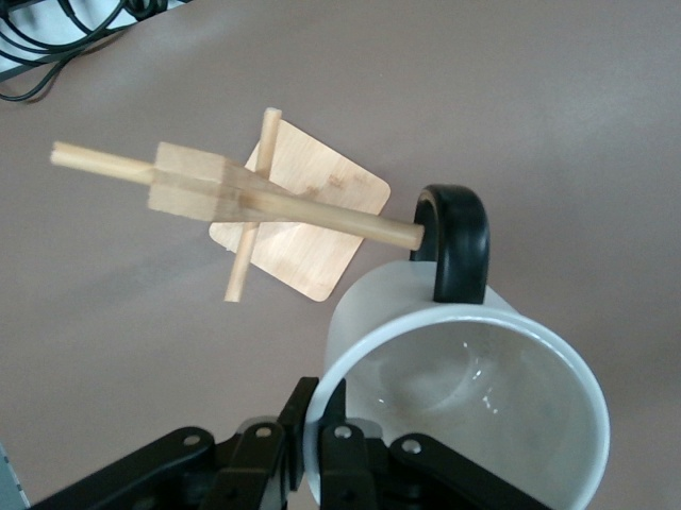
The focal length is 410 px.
Prompt: what is distance between point (402,269) and the cup seen at (467,404)
Give it in meters.
Response: 0.077m

Prompt: Give the depth of the black handle relative to the camera. Give it in meters.
Response: 0.125m

Prompt: Is there a rack peg in this image?
Response: yep

